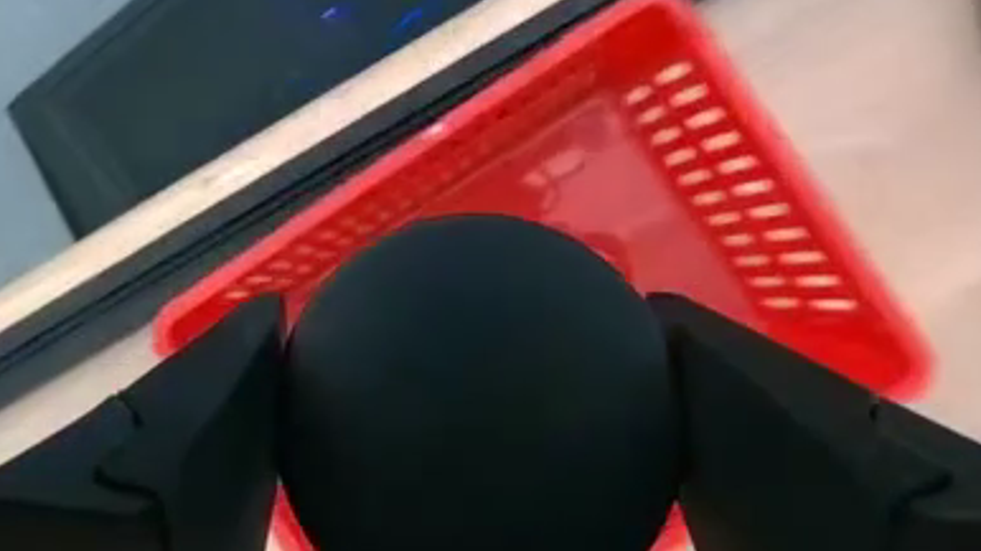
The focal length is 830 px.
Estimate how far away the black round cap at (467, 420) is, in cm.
9.1
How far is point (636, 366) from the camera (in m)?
0.088
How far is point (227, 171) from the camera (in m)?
0.250
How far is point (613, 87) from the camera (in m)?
0.238
